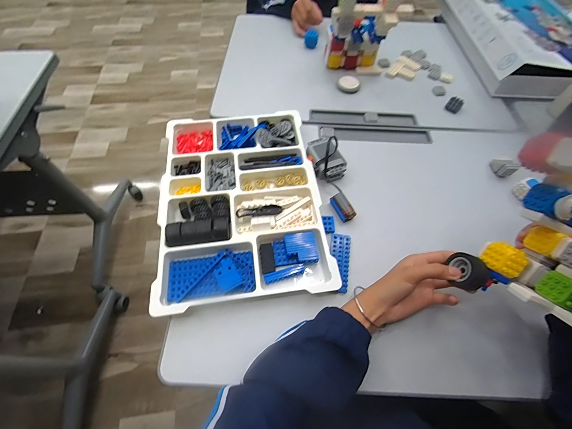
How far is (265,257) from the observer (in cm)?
42.8

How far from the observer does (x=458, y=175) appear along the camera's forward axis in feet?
1.83

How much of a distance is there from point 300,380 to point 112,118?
1.67 meters

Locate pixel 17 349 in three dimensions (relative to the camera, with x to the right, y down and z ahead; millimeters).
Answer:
(-935, 471, 939)

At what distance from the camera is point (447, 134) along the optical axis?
58.8 centimetres

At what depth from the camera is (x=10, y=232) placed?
111.8cm

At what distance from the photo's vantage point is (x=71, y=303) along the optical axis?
989 millimetres

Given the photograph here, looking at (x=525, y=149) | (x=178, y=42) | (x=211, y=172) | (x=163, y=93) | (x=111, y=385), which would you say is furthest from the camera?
(x=178, y=42)

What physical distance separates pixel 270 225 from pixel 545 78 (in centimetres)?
66.7

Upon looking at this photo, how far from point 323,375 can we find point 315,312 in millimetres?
99

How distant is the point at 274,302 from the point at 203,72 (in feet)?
5.34

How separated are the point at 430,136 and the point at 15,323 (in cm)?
143.2

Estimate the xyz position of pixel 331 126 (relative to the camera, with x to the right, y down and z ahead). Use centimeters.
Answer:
(9.9, -19.0, 58.3)

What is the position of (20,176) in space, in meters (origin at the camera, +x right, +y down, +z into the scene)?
(-0.747, -0.106, 0.758)

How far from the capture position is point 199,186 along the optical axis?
0.48 m

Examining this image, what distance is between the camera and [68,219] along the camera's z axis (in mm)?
1119

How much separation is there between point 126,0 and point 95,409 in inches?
103.11

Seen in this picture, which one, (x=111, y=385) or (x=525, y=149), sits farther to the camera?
(x=111, y=385)

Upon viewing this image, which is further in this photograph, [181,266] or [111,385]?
[111,385]

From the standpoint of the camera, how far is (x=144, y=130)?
4.587 ft

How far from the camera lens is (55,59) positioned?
2.263 ft

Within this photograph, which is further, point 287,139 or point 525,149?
point 287,139

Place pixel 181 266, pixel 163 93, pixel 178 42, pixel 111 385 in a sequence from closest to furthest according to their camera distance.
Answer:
pixel 181 266 < pixel 111 385 < pixel 163 93 < pixel 178 42
